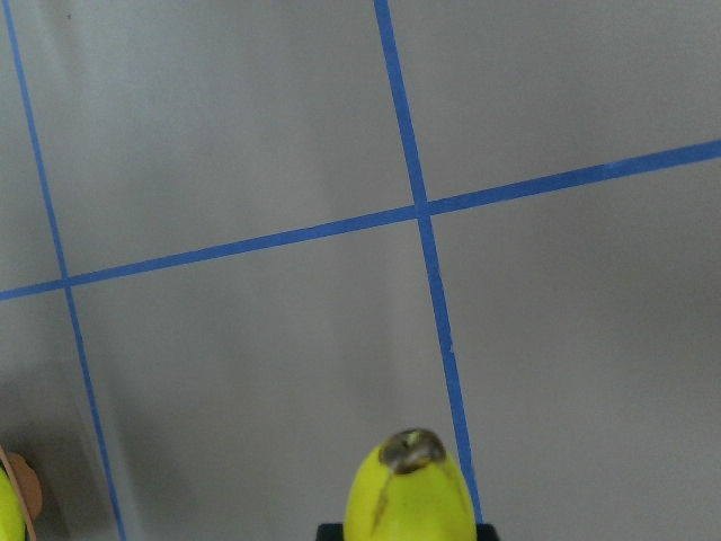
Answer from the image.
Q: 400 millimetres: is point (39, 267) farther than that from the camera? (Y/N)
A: Y
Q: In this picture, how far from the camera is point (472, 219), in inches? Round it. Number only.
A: 14
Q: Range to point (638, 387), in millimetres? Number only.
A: 330
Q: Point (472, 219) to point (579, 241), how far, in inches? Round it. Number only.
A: 3
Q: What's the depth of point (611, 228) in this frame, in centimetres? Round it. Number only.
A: 32
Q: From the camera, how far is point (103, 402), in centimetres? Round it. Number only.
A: 55
